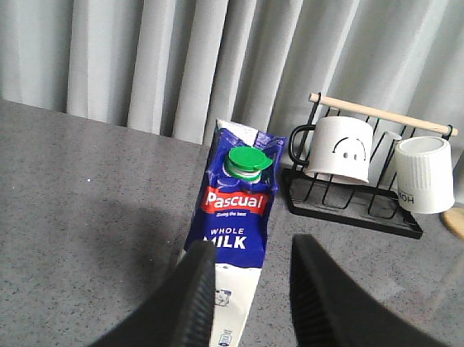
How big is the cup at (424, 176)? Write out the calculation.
Physical size ≈ 11.7 cm
Opposite edges: (421, 137), (427, 213)
Size in the image = √((427 - 421)² + (213 - 137)²) = 76 px
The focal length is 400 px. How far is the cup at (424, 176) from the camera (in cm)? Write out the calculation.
Distance from the camera = focal length · physical size / size in the image = 400 · 11.7 / 76 = 61.6 cm
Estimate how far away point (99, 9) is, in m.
0.653
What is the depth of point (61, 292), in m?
0.395
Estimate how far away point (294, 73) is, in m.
0.747
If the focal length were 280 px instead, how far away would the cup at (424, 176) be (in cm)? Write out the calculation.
Distance from the camera = focal length · physical size / size in the image = 280 · 11.7 / 76 = 43.1 cm
